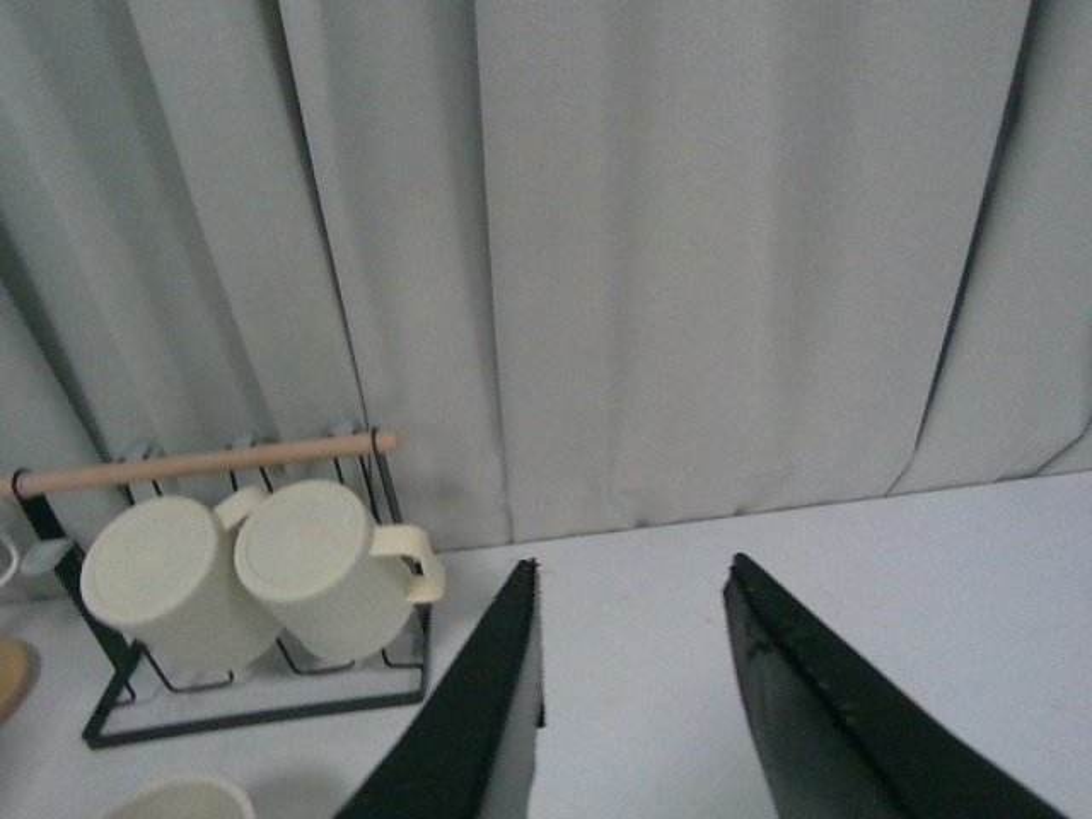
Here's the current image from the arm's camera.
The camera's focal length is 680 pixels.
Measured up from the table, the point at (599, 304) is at 221 mm.
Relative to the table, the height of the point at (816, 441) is 76 mm.
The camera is 393 mm above the table.
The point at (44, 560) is 139 mm above the table.
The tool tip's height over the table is 319 mm.
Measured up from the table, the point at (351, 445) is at 165 mm.
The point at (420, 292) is 246 mm above the table.
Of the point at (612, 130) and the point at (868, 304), the point at (612, 130) is higher.
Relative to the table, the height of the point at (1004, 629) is 0 mm.
